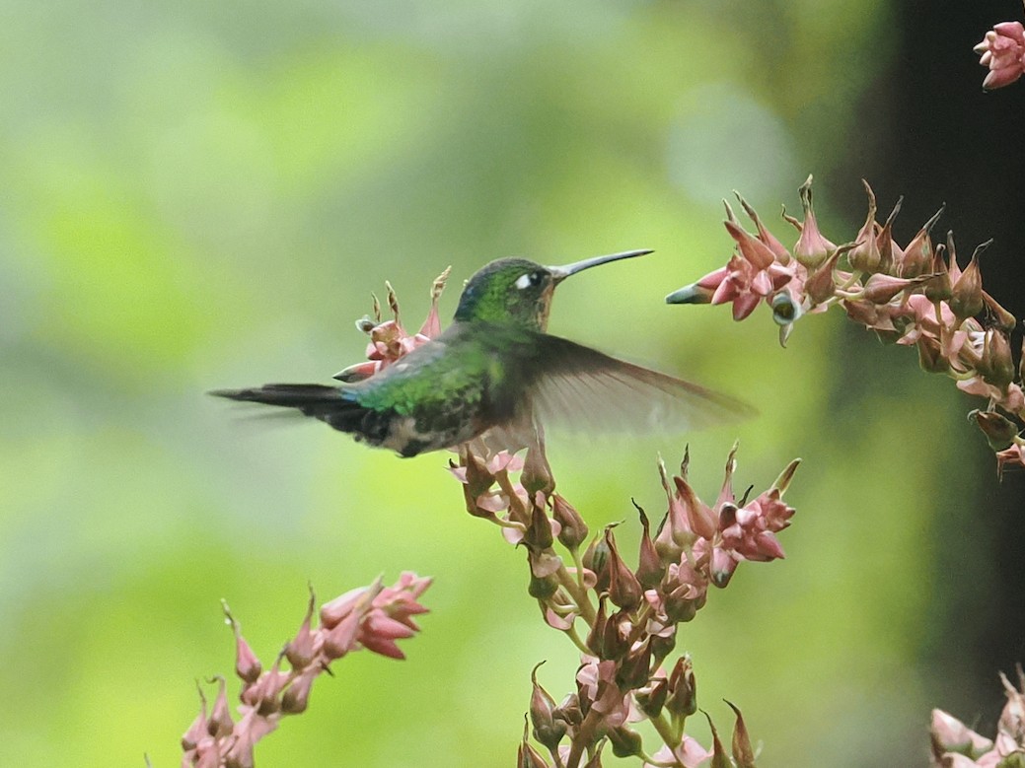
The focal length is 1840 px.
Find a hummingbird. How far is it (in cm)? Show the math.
Position in the image: (499, 378)
Endpoints: (211, 392), (746, 406)
Size in the image = √((746 − 211)² + (406 − 392)²) = 535 px
Real size ≈ 12.3 cm
Distance = focal length × real size ÷ size in the image = 1840 × 12.3 ÷ 535 = 42.3 cm
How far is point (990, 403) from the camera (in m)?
0.37
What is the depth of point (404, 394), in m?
0.43
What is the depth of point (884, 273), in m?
0.36
